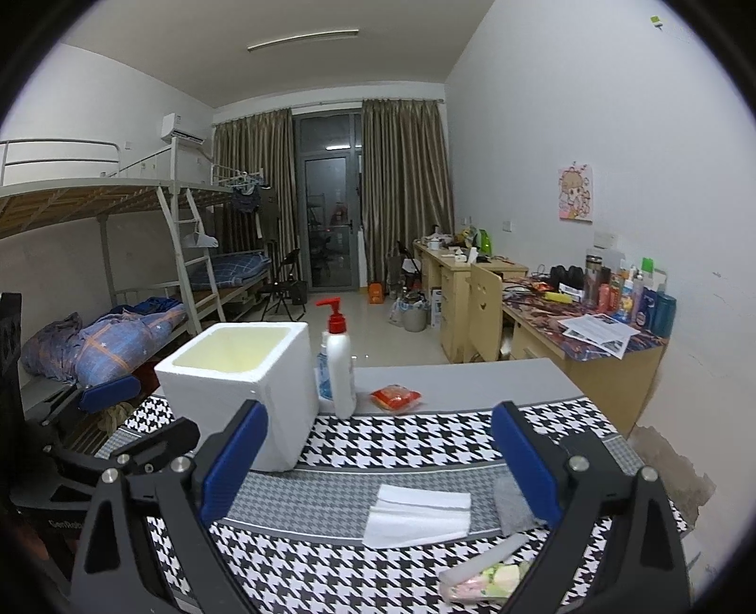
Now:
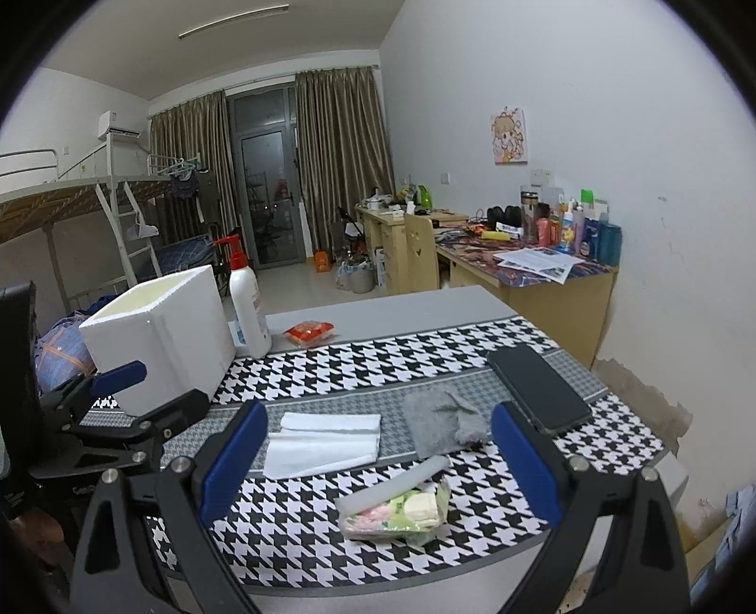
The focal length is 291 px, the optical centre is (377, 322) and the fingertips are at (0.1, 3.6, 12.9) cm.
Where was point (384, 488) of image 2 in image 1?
[478, 561]
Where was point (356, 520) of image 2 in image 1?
[458, 589]
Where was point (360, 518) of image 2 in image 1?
[460, 587]
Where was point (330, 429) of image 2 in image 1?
[425, 504]
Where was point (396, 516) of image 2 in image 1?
[491, 586]
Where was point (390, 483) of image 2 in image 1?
[481, 557]
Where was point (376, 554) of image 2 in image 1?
[464, 612]
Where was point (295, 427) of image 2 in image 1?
[391, 499]
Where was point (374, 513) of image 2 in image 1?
[471, 582]
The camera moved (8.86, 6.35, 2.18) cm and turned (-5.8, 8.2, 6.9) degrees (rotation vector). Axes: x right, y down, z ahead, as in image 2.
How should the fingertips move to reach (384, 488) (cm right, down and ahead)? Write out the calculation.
Match in image 1: (478, 561)
Lens distortion: too large to triangulate
Depth by eye ≈ 21.1 cm
Right of the camera ≈ 0.6 cm
Down from the camera ≈ 13.7 cm
Offset = (right, down, depth) − fingertips = (0.6, 13.7, 21.1) − (0.1, 3.6, 12.9) = (0.5, 10.1, 8.2) cm
Would closing now pinch that exact spot? no
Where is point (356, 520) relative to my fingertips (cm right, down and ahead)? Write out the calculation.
Match in image 1: (458, 589)
Lens distortion: too large to triangulate
Depth by eye ≈ 18.0 cm
Right of the camera ≈ -1.6 cm
Down from the camera ≈ 14.8 cm
Offset = (right, down, depth) − fingertips = (-1.6, 14.8, 18.0) − (0.1, 3.6, 12.9) = (-1.7, 11.2, 5.1) cm
Would closing now pinch that exact spot? no
